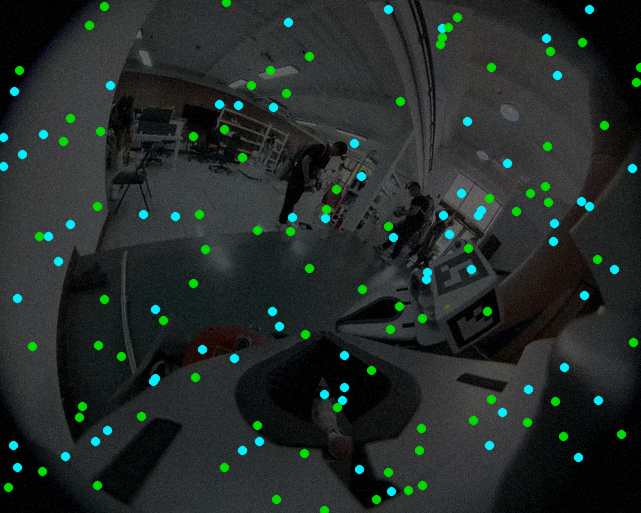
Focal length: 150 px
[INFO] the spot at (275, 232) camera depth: 1.7 metres
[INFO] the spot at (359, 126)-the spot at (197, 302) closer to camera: The spot at (197, 302)
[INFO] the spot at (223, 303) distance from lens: 0.8 metres
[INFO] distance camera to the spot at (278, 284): 1.1 metres
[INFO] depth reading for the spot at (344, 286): 1.5 metres
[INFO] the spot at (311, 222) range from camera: 3.3 metres
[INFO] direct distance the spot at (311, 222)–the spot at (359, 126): 3.6 metres
